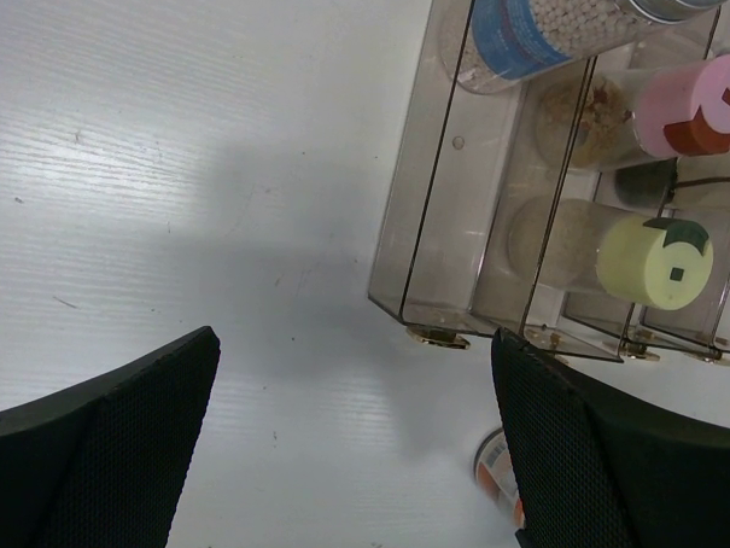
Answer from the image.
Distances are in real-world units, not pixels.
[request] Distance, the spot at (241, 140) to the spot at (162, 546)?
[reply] Straight-line distance, the spot at (241, 140) to the spot at (162, 546): 21.5 cm.
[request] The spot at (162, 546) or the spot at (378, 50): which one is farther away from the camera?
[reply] Seen from the camera, of the spot at (162, 546) and the spot at (378, 50) the further one is the spot at (378, 50).
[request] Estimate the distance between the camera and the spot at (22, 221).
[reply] Relative to the camera, the spot at (22, 221) sits at a depth of 24.7 cm.
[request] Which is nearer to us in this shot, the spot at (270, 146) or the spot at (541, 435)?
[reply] Of the spot at (270, 146) and the spot at (541, 435), the lower depth value goes to the spot at (541, 435).
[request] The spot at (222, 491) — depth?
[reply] The camera sees the spot at (222, 491) at a depth of 30.4 cm.
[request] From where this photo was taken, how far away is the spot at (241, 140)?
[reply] In this image, the depth of the spot at (241, 140) is roughly 27.2 cm.
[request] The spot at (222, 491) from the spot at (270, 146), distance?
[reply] The vector from the spot at (222, 491) to the spot at (270, 146) has a length of 22.0 cm.
